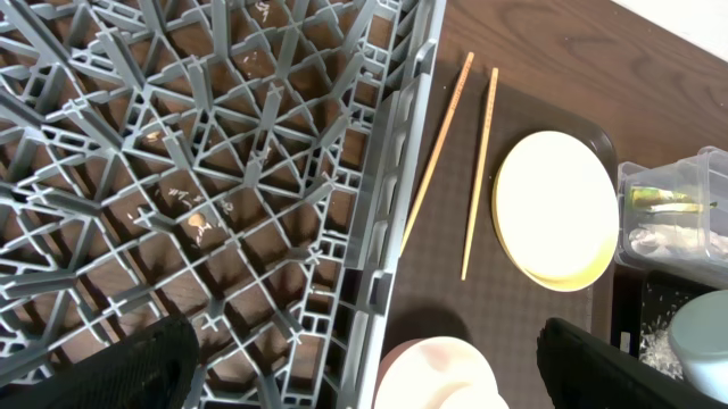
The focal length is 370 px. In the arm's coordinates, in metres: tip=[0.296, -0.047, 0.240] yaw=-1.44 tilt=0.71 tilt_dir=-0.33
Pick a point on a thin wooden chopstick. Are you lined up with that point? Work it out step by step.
Thin wooden chopstick: at (494, 74)
Where the gripper would land if lowered vertically: (265, 286)
Gap right in the picture ≈ 0.239 m
Gap up in the picture ≈ 0.235 m
Picture right, in the arm's axes = (cos(yaw), sin(yaw)) = (cos(-1.44), sin(-1.44)) = (0.130, -0.991)
Picture up, in the arm's axes = (-sin(yaw), cos(yaw)) = (0.991, 0.130)
Move = gap right × picture right + gap up × picture up = 0.239 × (0.130, -0.991) + 0.235 × (0.991, 0.130) = (0.264, -0.206) m
Target = tip + move = (0.296, -0.047) + (0.264, -0.206) = (0.560, -0.253) m
Length of the move = √(0.264² + (-0.206)²) = 0.335 m
Lined up (within 0.02 m)? 0.335 ≥ 0.02, so no
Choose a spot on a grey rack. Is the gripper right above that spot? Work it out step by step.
Grey rack: at (92, 164)
Where the gripper would land if lowered vertically: (265, 286)
Gap right in the picture ≈ -0.135 m
Gap up in the picture ≈ 0.093 m
Picture right, in the arm's axes = (cos(yaw), sin(yaw)) = (cos(-1.44), sin(-1.44)) = (0.130, -0.991)
Picture up, in the arm's axes = (-sin(yaw), cos(yaw)) = (0.991, 0.130)
Move = gap right × picture right + gap up × picture up = -0.135 × (0.130, -0.991) + 0.093 × (0.991, 0.130) = (0.075, 0.146) m
Target = tip + move = (0.296, -0.047) + (0.075, 0.146) = (0.371, 0.099) m
Length of the move = √(0.075² + 0.146²) = 0.164 m
Lined up (within 0.02 m)? 0.164 ≥ 0.02, so no
